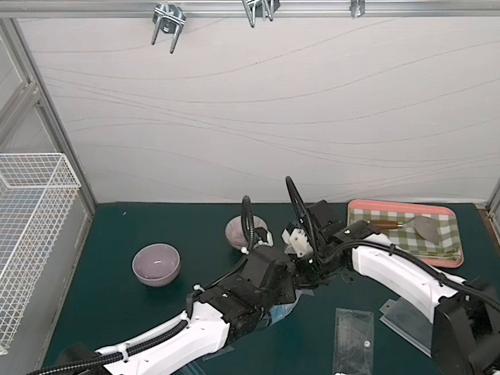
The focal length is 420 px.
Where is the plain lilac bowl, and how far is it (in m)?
(157, 264), 1.070 m
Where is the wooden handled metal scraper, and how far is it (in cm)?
(427, 227), 117.5 cm
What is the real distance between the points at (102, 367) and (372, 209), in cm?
92.2
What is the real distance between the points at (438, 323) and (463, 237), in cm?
68.5
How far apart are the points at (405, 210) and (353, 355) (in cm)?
48.2
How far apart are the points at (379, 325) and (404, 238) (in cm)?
28.4
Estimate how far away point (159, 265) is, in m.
1.068
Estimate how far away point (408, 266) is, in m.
0.629
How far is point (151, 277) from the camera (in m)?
1.034
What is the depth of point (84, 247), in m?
1.145
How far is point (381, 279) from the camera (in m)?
0.659
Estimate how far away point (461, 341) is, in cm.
54.0
